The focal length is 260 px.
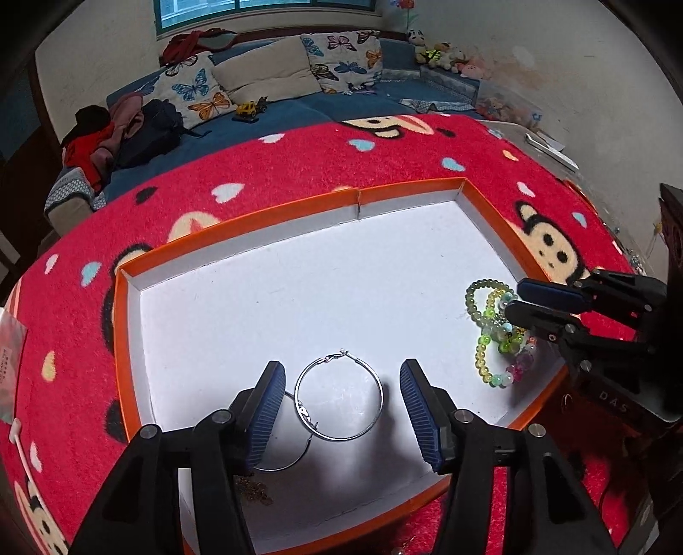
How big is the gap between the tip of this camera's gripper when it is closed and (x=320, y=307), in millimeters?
45

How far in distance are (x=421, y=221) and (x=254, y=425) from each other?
0.197m

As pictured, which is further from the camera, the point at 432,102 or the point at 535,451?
the point at 432,102

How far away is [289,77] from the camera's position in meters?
1.114

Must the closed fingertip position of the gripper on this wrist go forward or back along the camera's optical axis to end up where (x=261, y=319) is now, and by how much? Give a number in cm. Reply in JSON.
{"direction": "forward", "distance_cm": 2.5}

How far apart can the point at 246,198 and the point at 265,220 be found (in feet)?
0.221

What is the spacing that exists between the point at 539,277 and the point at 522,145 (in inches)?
16.73

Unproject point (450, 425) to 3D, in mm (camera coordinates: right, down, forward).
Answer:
(36, 42, 74)

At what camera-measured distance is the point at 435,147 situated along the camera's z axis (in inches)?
11.40

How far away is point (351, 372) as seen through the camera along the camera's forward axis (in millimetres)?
146

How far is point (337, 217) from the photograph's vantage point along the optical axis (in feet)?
0.632

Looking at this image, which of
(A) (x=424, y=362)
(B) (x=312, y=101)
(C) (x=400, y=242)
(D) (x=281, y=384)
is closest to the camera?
(D) (x=281, y=384)

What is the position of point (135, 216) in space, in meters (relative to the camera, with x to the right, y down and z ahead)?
(-0.213, -0.084, 0.200)

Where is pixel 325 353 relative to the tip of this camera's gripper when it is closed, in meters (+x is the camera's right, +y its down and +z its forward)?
(-0.009, -0.002, 0.019)

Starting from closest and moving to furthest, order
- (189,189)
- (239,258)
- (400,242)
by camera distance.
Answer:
(239,258) → (400,242) → (189,189)

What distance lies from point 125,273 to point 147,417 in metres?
0.096

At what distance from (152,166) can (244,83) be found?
74.3 cm

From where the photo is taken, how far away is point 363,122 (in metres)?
0.307

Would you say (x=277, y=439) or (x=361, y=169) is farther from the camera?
(x=361, y=169)

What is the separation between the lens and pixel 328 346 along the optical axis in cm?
15.2

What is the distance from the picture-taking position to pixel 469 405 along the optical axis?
14.1 cm

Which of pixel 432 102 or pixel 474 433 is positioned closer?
pixel 474 433

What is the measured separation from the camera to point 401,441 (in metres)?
0.129

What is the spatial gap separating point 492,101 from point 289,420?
1990 mm

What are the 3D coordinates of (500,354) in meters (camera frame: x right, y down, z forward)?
(0.111, 0.040, 0.159)

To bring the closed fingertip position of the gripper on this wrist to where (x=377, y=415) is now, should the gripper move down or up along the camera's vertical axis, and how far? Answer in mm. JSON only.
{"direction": "down", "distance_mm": 31}

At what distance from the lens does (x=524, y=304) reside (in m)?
0.137
